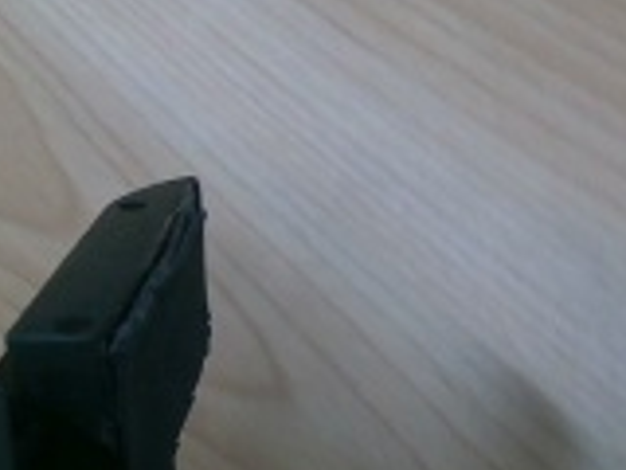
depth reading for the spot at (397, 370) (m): 0.124
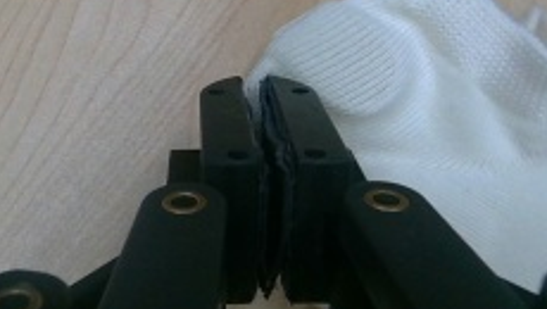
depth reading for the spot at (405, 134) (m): 0.108
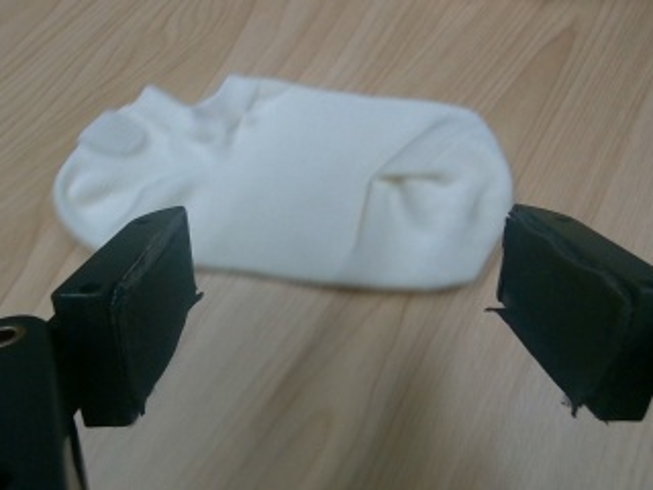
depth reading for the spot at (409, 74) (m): 0.189
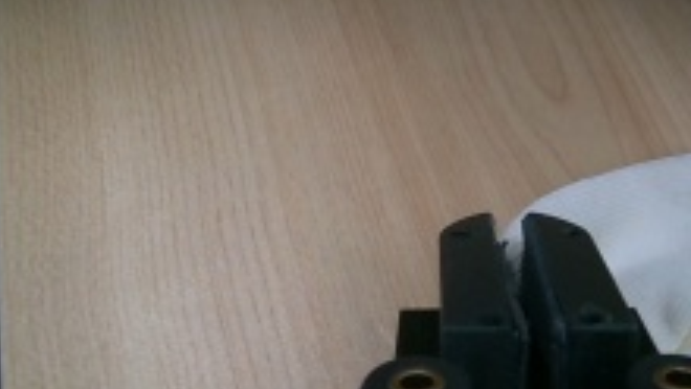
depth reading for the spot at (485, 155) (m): 0.153
